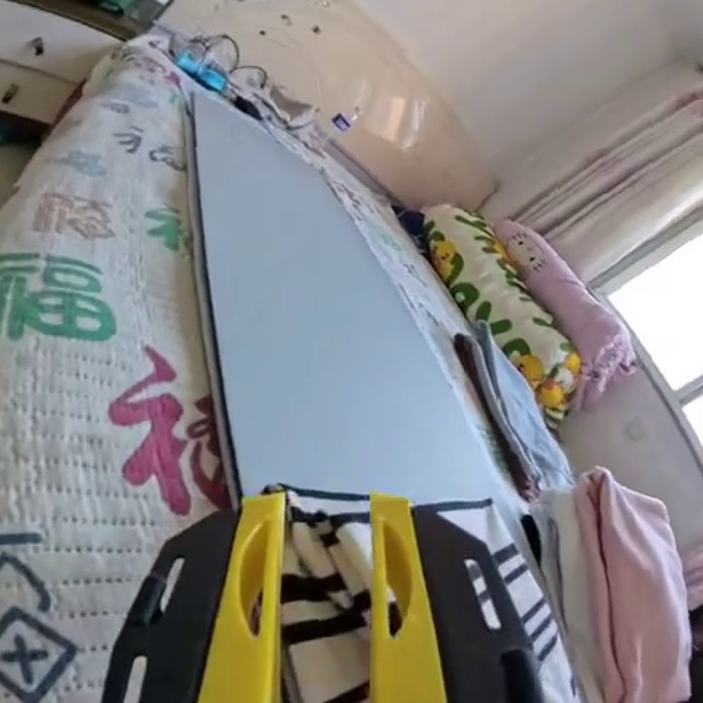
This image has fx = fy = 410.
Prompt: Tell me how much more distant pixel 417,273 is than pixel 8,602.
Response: 5.0 ft

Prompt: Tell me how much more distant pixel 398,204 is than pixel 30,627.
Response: 9.1 ft

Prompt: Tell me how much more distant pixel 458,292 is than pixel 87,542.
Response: 6.1 ft

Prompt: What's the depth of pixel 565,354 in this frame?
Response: 5.8 ft

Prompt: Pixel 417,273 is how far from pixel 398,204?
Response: 4.7 ft

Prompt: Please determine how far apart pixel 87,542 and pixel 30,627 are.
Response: 0.2 ft

